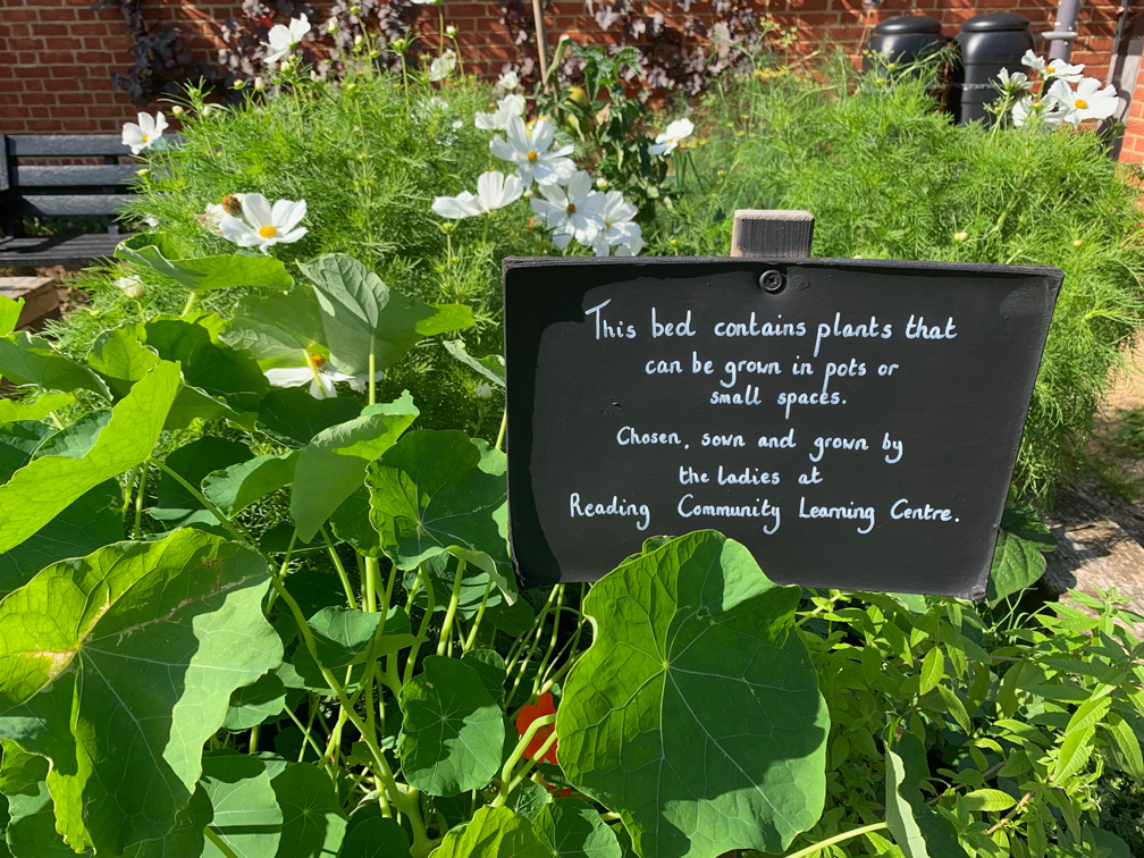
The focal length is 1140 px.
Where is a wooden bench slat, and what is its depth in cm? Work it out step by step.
Pixel: (73, 175)
Opposite edges: (11, 177), (137, 171)
Apparent size = √((137 - 11)² + (177 - 171)²) = 126 px
Real size ≈ 45.0 cm
Depth = focal length · real size / apparent size = 1140 · 45.0 / 126 = 407.1 cm
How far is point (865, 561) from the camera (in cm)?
149.0
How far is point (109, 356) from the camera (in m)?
1.49
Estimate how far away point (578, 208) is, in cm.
191.5
